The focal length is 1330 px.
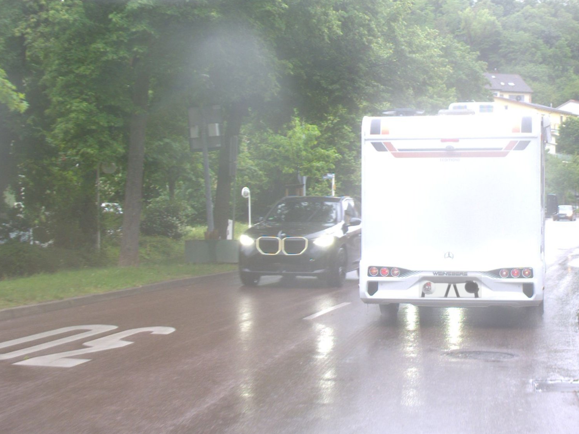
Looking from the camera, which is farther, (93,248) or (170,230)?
(170,230)

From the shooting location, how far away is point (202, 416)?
9715 millimetres

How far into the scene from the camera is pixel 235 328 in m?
16.1

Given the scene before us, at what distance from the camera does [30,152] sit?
36.2 meters

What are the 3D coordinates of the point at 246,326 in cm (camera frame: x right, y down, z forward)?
(-54, 136, 1656)

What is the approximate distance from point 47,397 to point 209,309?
27.9ft

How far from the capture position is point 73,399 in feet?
33.7

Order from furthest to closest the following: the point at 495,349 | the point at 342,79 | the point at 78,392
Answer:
the point at 342,79
the point at 495,349
the point at 78,392

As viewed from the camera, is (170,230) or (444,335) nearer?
(444,335)

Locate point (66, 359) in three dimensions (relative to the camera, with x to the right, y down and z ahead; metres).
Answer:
(-2.17, 1.38, 12.97)

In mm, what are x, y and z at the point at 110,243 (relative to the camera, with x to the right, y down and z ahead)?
(-4976, 729, 37001)

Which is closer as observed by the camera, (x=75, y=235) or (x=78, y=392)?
(x=78, y=392)

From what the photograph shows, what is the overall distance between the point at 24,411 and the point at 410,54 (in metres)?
24.1

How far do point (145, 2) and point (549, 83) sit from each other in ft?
32.5

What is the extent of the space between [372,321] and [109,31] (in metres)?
10.8

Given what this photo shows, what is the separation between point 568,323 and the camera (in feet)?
55.3

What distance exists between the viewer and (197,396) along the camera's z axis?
10676 mm

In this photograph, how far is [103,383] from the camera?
1136 centimetres

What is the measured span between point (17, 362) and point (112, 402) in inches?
104

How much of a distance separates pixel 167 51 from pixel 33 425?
16218 mm

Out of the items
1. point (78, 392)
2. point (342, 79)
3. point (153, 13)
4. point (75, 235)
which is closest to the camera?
point (78, 392)

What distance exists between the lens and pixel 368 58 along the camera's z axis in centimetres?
3181

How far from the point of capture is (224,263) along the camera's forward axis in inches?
1114
